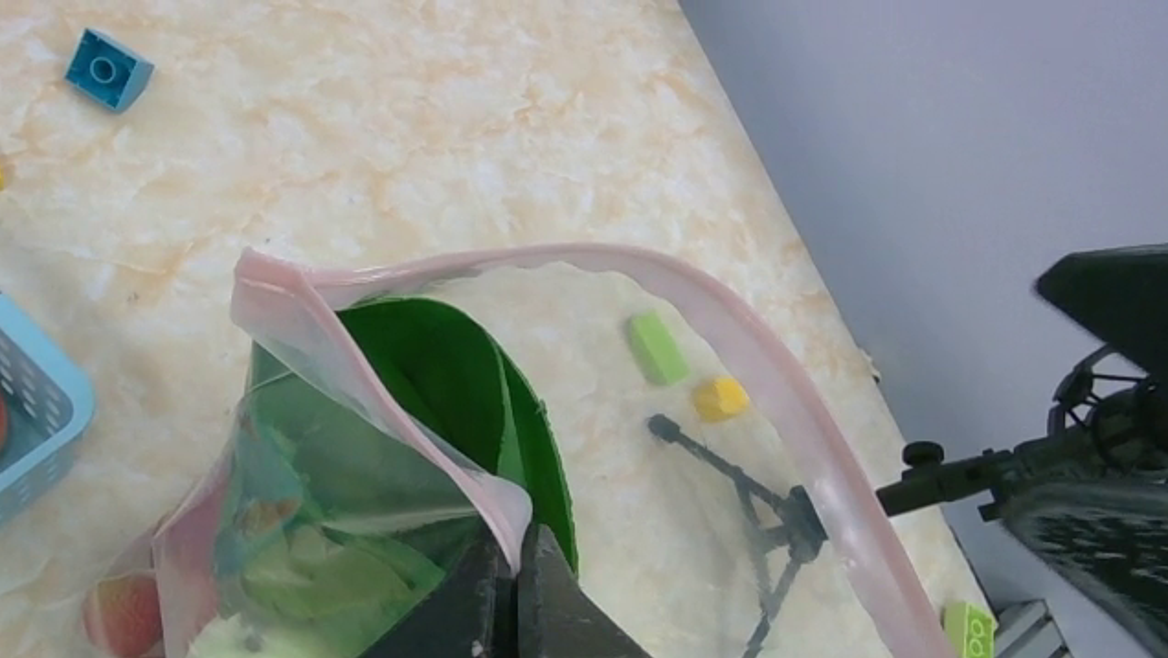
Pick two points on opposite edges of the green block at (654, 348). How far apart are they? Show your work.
Real span: about 5.4 cm
Opposite edges: (638, 317), (673, 383)
Span in the image = sqrt((673 - 638)^2 + (383 - 317)^2) = 75 px
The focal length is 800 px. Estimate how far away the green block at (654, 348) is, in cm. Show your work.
Depth = focal length * real span / span in the image = 800 * 5.4 / 75 = 57.6 cm
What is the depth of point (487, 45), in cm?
61.7
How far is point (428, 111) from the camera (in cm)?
56.9
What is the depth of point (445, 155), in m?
0.56
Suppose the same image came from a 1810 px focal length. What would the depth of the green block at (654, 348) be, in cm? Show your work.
Depth = focal length * real span / span in the image = 1810 * 5.4 / 75 = 130.3 cm
